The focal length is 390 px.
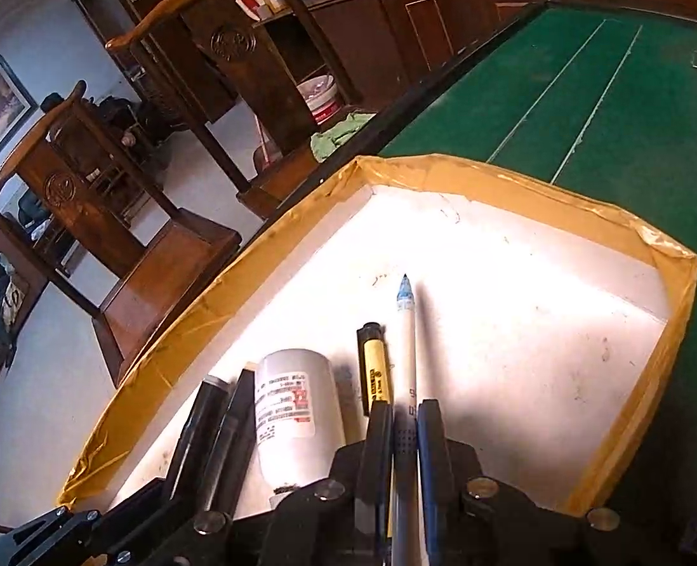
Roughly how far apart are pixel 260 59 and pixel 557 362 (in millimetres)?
898

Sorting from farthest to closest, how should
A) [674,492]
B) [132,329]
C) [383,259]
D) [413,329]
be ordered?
1. [132,329]
2. [383,259]
3. [413,329]
4. [674,492]

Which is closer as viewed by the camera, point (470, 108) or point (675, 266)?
point (675, 266)

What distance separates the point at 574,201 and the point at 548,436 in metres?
0.084

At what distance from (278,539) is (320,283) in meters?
0.146

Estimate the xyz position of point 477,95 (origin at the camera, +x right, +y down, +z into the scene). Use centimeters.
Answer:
(9.6, -15.1, 27.2)

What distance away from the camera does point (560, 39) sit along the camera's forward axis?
293mm

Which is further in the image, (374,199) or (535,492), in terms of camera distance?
(374,199)

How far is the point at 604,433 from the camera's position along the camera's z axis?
0.347ft

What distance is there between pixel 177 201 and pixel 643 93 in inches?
106.05

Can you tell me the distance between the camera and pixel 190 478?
15.1cm

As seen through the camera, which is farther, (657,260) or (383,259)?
(383,259)

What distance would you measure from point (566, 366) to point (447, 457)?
6.9 cm

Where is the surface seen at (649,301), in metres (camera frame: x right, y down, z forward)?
(0.112, 0.005, 0.115)

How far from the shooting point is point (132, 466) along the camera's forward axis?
0.606 ft

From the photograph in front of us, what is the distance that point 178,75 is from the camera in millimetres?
2888

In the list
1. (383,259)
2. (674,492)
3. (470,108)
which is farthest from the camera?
(470,108)

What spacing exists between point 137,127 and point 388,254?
3.532 m

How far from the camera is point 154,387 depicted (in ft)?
0.614

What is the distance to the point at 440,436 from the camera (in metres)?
0.096

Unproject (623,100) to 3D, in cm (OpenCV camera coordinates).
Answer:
(18.9, -13.7, 20.5)

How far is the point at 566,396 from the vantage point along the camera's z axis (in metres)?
0.120

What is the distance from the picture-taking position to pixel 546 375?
5.01 inches
